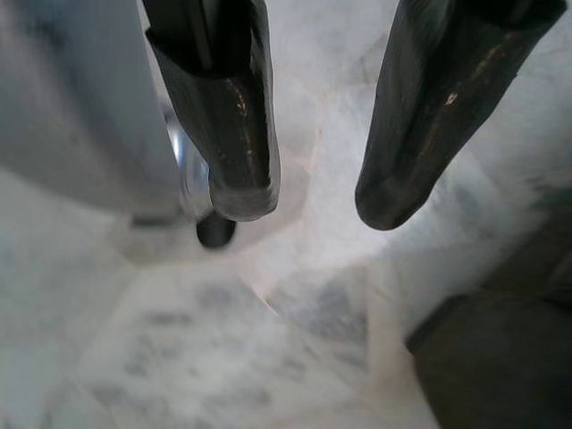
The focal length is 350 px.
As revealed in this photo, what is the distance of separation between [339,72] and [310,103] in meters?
0.079

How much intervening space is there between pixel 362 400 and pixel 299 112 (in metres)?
0.531

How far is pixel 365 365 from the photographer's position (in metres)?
0.629

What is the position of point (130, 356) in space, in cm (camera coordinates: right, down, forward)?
(-27.3, 23.6, 60.1)

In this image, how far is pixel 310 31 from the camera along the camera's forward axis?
63.8cm

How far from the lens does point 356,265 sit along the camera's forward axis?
633 mm

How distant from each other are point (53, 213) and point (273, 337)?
17.19 inches

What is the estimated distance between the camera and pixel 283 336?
0.620 meters

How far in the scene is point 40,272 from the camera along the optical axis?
59.0cm

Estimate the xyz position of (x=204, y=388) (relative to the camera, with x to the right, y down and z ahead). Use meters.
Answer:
(-0.148, 0.294, 0.609)

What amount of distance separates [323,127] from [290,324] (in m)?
0.359

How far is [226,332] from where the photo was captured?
613 millimetres

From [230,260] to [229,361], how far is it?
177 millimetres

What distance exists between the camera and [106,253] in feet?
1.965

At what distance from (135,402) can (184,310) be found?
179mm

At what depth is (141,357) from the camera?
603 mm

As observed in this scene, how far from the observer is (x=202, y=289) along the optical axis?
24.08 inches

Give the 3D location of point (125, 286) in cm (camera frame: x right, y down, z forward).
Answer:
(-28.2, 11.5, 60.1)
